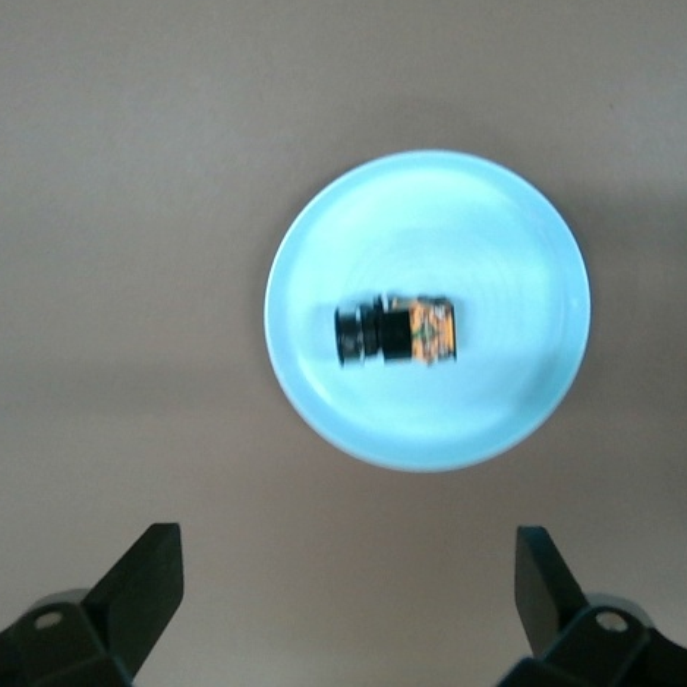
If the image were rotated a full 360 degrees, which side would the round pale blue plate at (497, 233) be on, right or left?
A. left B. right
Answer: B. right
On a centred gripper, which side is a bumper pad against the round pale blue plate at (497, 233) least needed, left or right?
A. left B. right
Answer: A. left
